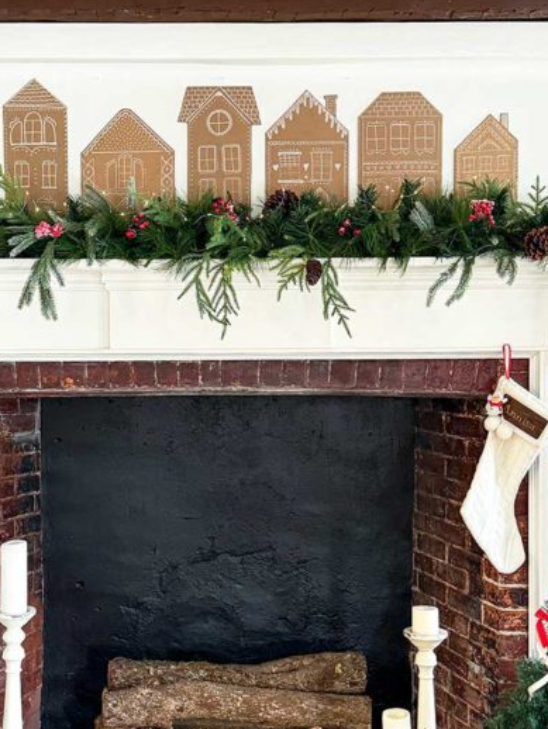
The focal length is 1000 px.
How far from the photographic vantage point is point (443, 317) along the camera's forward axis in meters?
3.01

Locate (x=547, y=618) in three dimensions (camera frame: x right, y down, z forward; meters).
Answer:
(0.76, 0.71, 2.81)

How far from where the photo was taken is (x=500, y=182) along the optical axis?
3.10 m

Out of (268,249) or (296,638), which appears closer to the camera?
(268,249)

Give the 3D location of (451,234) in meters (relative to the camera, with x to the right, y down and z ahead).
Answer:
(0.50, -0.37, 2.94)

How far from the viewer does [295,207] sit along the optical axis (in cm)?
294

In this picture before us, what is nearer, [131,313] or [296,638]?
[131,313]

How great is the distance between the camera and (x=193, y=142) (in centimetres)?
306

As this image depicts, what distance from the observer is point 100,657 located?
3.53 metres

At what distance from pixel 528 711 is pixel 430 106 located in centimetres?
178

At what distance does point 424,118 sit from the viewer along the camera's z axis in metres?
3.11

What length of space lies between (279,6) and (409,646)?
2177mm

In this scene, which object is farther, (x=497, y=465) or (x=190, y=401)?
(x=190, y=401)

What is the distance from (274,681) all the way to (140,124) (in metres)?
1.88

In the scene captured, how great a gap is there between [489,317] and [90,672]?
6.14ft

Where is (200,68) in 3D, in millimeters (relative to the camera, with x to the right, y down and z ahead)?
(-225, -890, 3075)

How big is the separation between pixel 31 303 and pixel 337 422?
1.20m

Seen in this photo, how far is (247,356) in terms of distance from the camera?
3.01 metres

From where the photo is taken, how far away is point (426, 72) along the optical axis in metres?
3.12

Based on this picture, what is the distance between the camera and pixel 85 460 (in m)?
3.57

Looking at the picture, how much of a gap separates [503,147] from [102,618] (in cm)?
209
